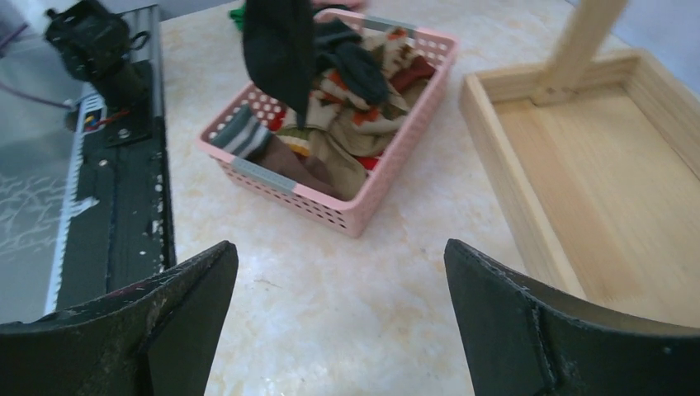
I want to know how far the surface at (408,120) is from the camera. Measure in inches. 15.0 in
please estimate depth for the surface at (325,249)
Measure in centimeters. 39.9 cm
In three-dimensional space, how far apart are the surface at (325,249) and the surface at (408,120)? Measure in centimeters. 16.6 cm
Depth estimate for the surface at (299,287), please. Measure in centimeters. 37.7 cm
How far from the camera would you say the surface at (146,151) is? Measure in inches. 20.0 in
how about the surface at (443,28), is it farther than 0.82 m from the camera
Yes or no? no
